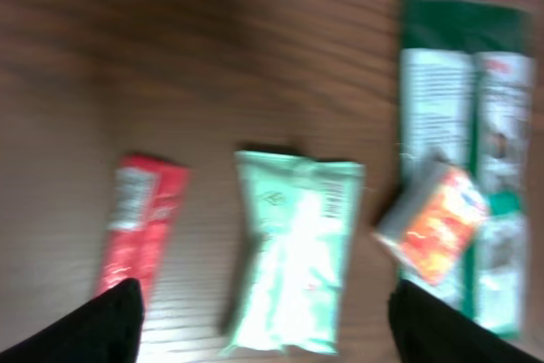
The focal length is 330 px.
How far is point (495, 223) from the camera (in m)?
0.272
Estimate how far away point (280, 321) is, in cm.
20.5
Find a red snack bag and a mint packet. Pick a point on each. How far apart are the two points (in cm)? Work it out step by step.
Red snack bag: pixel (152, 179), depth ≈ 18.4 cm
Mint packet: pixel (302, 192), depth ≈ 19.8 cm
Offset across the image ≈ 8.6 cm
Depth offset = 19.8 − 18.4 = 1.4 cm
Straight-line distance = √(offset across the image² + depth offset²) = √(8.6² + 1.4²) = 8.7 cm
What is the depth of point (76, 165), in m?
0.175
